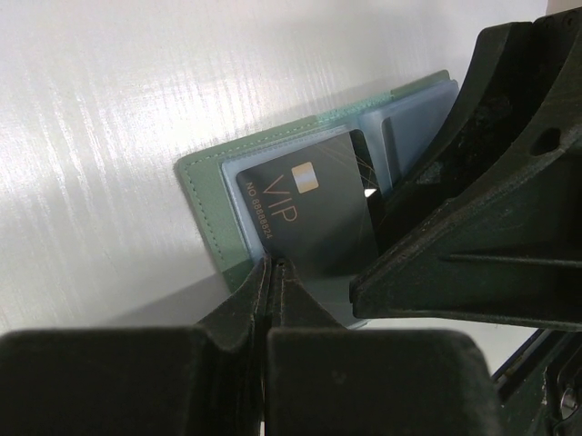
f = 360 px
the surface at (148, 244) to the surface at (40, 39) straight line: 7.3 centimeters
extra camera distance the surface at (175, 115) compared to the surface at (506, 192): 2.2 centimeters
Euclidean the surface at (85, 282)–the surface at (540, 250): 15.2 centimeters
